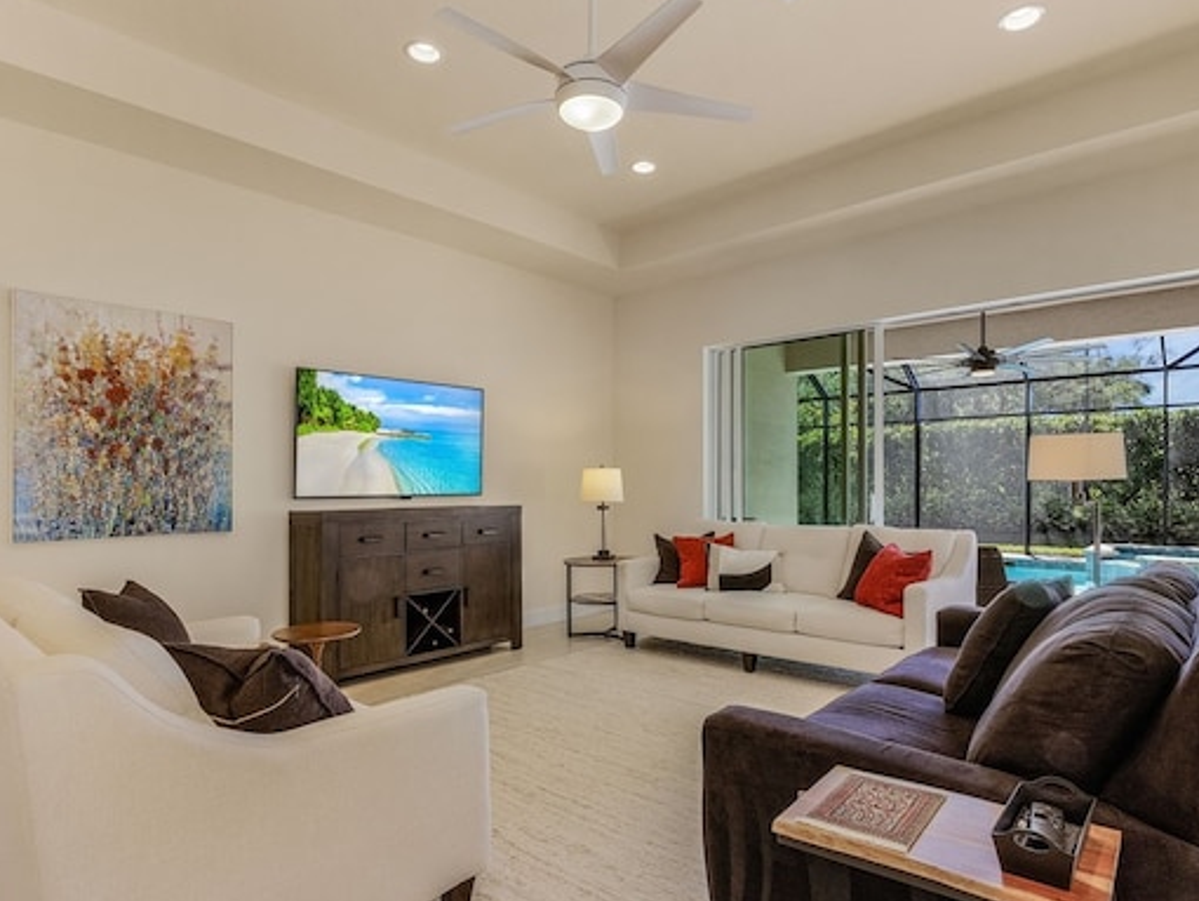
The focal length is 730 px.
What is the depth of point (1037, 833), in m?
1.103
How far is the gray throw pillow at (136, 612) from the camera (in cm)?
225.8
